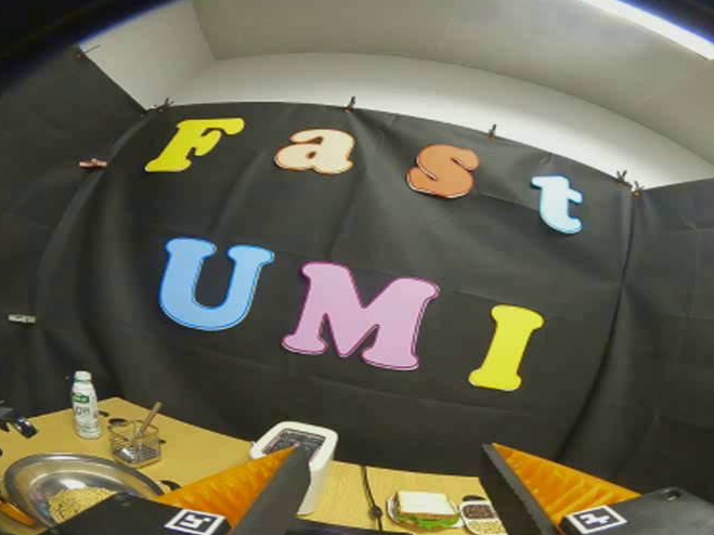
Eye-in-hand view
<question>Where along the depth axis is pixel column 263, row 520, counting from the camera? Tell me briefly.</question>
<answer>The range from the camera to pixel column 263, row 520 is 0.068m.</answer>
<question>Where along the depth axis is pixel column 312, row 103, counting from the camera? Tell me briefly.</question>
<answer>The range from the camera to pixel column 312, row 103 is 1.074m.</answer>
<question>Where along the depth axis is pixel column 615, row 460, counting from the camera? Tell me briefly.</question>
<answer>The range from the camera to pixel column 615, row 460 is 0.596m.</answer>
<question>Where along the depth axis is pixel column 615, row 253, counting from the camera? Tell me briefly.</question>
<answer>The range from the camera to pixel column 615, row 253 is 0.847m.</answer>
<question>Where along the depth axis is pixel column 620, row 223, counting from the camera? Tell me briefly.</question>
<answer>The range from the camera to pixel column 620, row 223 is 0.865m.</answer>
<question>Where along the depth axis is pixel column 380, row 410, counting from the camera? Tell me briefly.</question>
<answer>The range from the camera to pixel column 380, row 410 is 0.811m.</answer>
